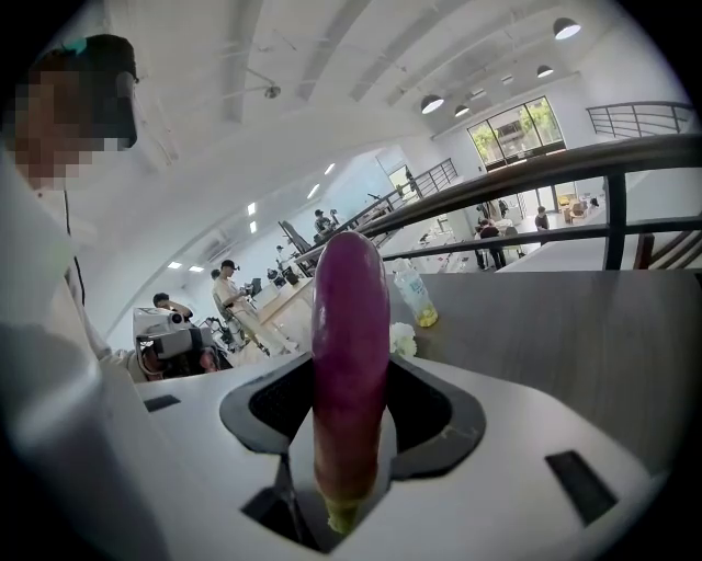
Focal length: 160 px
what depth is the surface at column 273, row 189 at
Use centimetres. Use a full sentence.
Seen from the camera, the surface at column 273, row 189 lies at a depth of 245 centimetres.

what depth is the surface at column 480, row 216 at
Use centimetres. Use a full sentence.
Seen from the camera, the surface at column 480, row 216 lies at a depth of 563 centimetres.

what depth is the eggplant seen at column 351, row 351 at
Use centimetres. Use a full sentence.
Seen from the camera, the eggplant seen at column 351, row 351 lies at a depth of 8 centimetres.

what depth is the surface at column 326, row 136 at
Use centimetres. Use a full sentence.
Seen from the camera, the surface at column 326, row 136 lies at a depth of 281 centimetres.

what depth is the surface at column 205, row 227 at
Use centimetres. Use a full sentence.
Seen from the camera, the surface at column 205, row 227 lies at a depth of 193 centimetres.

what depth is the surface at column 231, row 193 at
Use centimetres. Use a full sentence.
Seen from the camera, the surface at column 231, row 193 lies at a depth of 210 centimetres.

